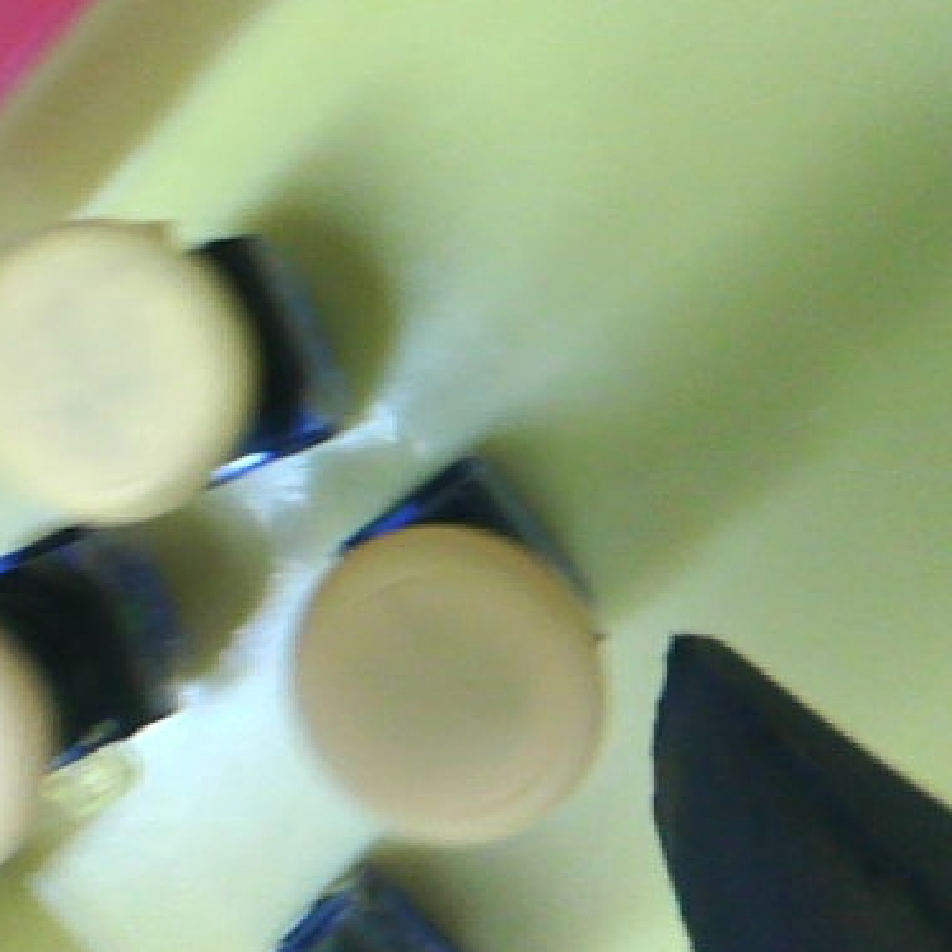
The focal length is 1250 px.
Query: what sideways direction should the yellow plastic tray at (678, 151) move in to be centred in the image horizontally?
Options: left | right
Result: left
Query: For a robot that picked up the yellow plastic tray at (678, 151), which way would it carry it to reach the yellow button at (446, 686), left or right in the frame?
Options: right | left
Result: left
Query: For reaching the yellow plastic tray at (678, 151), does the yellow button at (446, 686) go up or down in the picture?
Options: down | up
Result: up
